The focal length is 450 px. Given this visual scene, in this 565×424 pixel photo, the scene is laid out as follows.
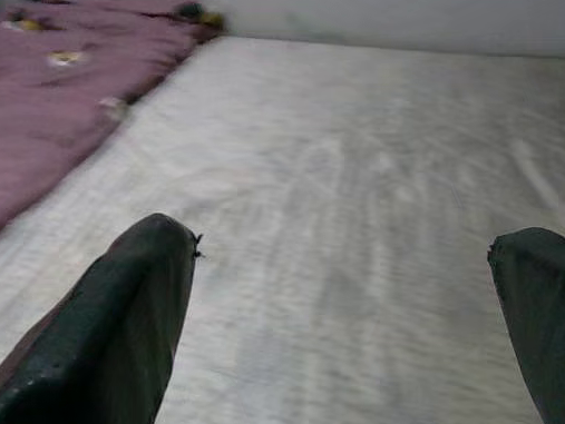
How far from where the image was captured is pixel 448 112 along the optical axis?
37.90 inches

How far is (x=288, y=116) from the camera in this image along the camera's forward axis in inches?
37.27

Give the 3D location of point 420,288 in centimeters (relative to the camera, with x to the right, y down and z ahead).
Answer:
(17.2, 9.6, 55.5)

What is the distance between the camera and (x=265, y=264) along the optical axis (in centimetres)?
59.3

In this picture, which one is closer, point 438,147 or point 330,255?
point 330,255

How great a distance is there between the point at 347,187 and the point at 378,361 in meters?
0.330

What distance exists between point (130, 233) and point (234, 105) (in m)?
0.937

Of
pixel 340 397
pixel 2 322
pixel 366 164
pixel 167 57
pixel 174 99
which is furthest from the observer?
pixel 167 57

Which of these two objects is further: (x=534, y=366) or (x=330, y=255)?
(x=330, y=255)

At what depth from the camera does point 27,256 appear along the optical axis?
61.4 centimetres

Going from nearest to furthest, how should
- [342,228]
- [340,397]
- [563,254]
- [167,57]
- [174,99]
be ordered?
1. [563,254]
2. [340,397]
3. [342,228]
4. [174,99]
5. [167,57]

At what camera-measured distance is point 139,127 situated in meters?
0.907

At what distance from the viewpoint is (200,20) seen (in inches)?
50.53

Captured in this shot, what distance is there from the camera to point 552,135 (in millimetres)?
884

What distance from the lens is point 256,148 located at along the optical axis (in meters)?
0.840

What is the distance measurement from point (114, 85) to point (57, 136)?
222mm

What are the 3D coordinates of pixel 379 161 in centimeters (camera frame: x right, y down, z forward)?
(17.2, -8.8, 80.3)

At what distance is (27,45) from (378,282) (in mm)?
1118

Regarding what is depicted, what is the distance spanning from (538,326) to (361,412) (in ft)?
1.264

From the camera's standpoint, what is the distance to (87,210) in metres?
0.693

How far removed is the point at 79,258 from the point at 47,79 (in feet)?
1.986

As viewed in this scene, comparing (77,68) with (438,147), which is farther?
(77,68)

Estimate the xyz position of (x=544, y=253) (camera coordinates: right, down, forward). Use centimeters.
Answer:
(4.9, 0.8, 8.2)
